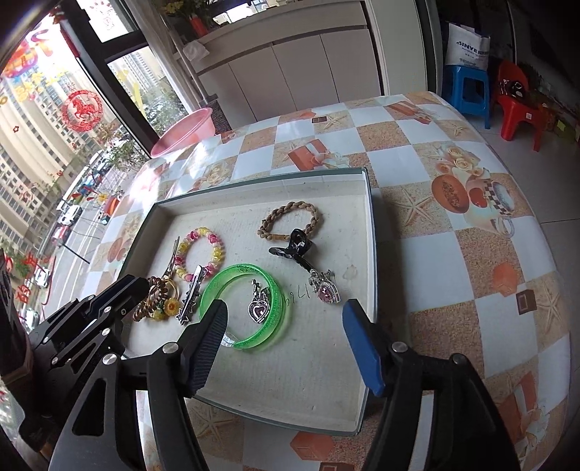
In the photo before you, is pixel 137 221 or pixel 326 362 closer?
pixel 326 362

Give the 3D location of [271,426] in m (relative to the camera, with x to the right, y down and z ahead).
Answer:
(-0.010, 0.137, 0.130)

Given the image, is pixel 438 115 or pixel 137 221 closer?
pixel 438 115

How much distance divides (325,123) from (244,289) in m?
0.28

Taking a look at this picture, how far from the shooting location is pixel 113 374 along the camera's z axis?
0.06 m

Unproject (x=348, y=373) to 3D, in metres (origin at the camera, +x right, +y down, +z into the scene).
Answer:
(0.046, 0.089, 0.135)

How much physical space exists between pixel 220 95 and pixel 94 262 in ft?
4.38

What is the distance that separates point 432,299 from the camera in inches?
5.58

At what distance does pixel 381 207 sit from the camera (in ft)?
0.66

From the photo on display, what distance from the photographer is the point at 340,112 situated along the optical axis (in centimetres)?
31.6

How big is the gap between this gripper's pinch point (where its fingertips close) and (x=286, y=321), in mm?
46

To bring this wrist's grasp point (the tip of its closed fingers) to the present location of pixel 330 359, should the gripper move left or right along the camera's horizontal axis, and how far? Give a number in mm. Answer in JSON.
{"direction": "right", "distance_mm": 32}

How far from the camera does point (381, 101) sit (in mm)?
312

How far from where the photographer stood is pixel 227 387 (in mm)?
154

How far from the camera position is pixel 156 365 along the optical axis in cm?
6.3

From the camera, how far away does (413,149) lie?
0.731 feet

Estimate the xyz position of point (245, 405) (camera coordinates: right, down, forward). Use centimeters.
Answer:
(-3.0, 12.2, 14.0)

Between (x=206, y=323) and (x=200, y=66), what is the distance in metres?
1.53

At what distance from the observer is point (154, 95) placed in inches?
39.45

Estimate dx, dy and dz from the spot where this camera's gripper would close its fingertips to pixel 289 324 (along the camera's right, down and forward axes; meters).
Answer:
(0.003, 0.024, 0.039)

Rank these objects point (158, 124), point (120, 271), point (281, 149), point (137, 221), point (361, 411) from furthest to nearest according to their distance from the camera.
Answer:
point (158, 124)
point (137, 221)
point (281, 149)
point (120, 271)
point (361, 411)

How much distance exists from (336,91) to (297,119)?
44.41 inches

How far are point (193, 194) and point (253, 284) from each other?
149 millimetres

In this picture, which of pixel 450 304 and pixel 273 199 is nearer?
pixel 450 304

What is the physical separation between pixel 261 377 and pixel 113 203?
3.611 ft

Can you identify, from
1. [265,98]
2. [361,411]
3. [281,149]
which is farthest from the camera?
[265,98]

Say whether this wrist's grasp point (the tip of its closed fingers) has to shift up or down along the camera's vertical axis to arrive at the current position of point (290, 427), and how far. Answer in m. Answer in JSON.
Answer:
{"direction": "down", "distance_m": 0.069}
